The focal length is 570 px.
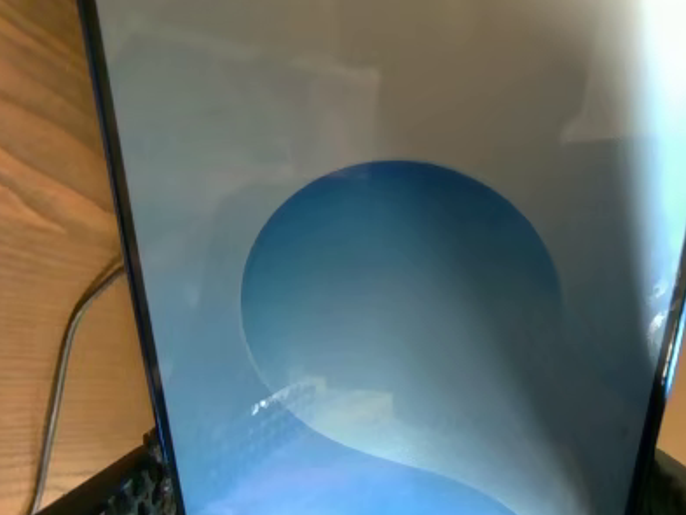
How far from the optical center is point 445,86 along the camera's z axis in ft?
0.219

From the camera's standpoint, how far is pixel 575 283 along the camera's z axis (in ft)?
0.232

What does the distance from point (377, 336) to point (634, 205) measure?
0.037 metres

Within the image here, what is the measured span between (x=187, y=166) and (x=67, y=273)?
1.018 ft

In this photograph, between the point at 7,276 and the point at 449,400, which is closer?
the point at 449,400

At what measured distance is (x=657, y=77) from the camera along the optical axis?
6.2 centimetres

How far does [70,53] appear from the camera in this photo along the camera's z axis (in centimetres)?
30.5

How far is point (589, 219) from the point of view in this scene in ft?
0.223

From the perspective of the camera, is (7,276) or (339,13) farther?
(7,276)

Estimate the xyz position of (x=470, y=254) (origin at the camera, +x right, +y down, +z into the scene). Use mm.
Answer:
(17, 0, 72)

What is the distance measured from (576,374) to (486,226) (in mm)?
25

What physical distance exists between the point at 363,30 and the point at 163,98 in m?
0.026

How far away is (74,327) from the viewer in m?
0.366

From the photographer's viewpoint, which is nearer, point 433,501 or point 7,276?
point 433,501

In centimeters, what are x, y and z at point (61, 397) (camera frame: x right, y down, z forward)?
(-17.7, 8.9, 37.7)

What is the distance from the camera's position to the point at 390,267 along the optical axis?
0.074 meters

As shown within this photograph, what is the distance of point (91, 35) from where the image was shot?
0.070m
